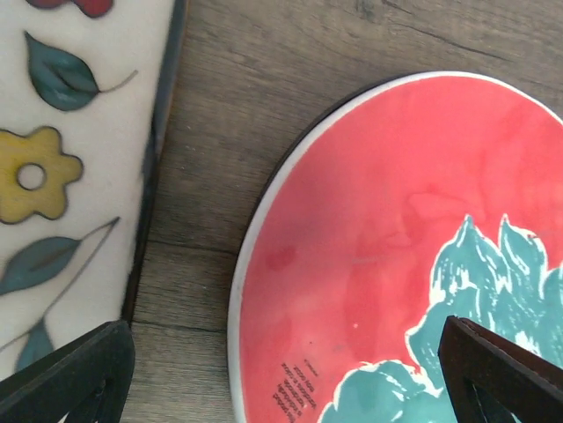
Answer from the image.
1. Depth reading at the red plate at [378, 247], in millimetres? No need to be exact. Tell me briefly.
The range from the camera to the red plate at [378, 247] is 144 millimeters.
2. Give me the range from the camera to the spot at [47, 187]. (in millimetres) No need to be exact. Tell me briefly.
Relative to the camera, the spot at [47, 187] sits at a depth of 116 millimeters.
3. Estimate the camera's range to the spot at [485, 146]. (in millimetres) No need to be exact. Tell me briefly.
Looking through the camera, the spot at [485, 146] is about 161 millimeters away.
